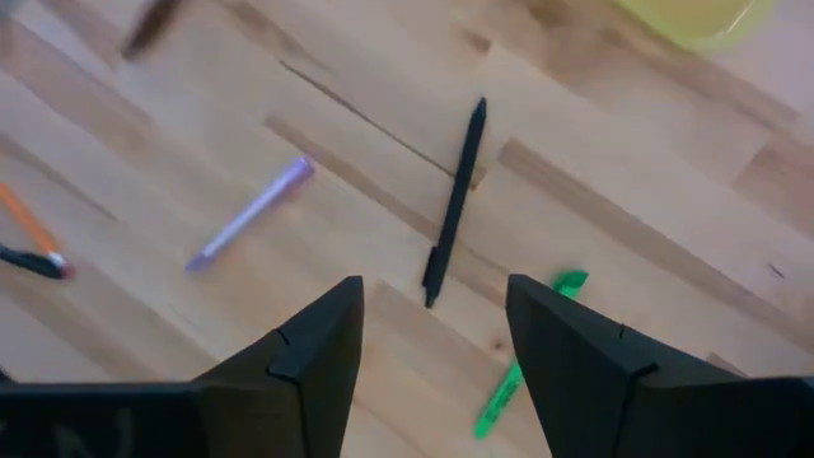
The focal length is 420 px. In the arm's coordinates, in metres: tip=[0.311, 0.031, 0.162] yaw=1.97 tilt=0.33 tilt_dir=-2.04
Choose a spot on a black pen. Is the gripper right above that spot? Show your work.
Black pen: pixel (455, 201)
Going straight down, the gripper lands at: (477, 227)
Offset right in the picture ≈ -0.015 m
Offset up in the picture ≈ 0.017 m
Picture right, in the arm's axes = (cos(yaw), sin(yaw)) = (cos(1.97), sin(1.97)) = (-0.389, 0.921)
Picture up, in the arm's axes = (-sin(yaw), cos(yaw)) = (-0.921, -0.389)
Move = offset right × picture right + offset up × picture up = -0.015 × (-0.389, 0.921) + 0.017 × (-0.921, -0.389) = (-0.010, -0.020) m
New position = tip + move = (0.311, 0.031) + (-0.010, -0.020) = (0.301, 0.011) m
Length of the move = √((-0.010)² + (-0.020)²) = 0.022 m
Lined up (within 0.02 m)? 0.022 ≥ 0.02, so no
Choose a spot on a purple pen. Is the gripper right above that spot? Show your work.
Purple pen: pixel (249, 213)
Going straight down, the gripper lands at: (477, 227)
Offset right in the picture ≈ -0.164 m
Offset up in the picture ≈ 0.006 m
Picture right, in the arm's axes = (cos(yaw), sin(yaw)) = (cos(1.97), sin(1.97)) = (-0.389, 0.921)
Picture up, in the arm's axes = (-sin(yaw), cos(yaw)) = (-0.921, -0.389)
Move = offset right × picture right + offset up × picture up = -0.164 × (-0.389, 0.921) + 0.006 × (-0.921, -0.389) = (0.058, -0.153) m
New position = tip + move = (0.311, 0.031) + (0.058, -0.153) = (0.369, -0.122) m
Length of the move = √(0.058² + (-0.153)²) = 0.164 m
Lined up (within 0.02 m)? 0.164 ≥ 0.02, so no
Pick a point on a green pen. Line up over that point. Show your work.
Green pen: pixel (501, 398)
Going straight down, the gripper lands at: (477, 227)
Offset right in the picture ≈ 0.021 m
Offset up in the picture ≈ -0.118 m
Picture right, in the arm's axes = (cos(yaw), sin(yaw)) = (cos(1.97), sin(1.97)) = (-0.389, 0.921)
Picture up, in the arm's axes = (-sin(yaw), cos(yaw)) = (-0.921, -0.389)
Move = offset right × picture right + offset up × picture up = 0.021 × (-0.389, 0.921) + (-0.118) × (-0.921, -0.389) = (0.101, 0.065) m
New position = tip + move = (0.311, 0.031) + (0.101, 0.065) = (0.412, 0.096) m
Length of the move = √(0.101² + 0.065²) = 0.120 m
Lined up before moving (within 0.02 m)? 0.120 ≥ 0.02, so no
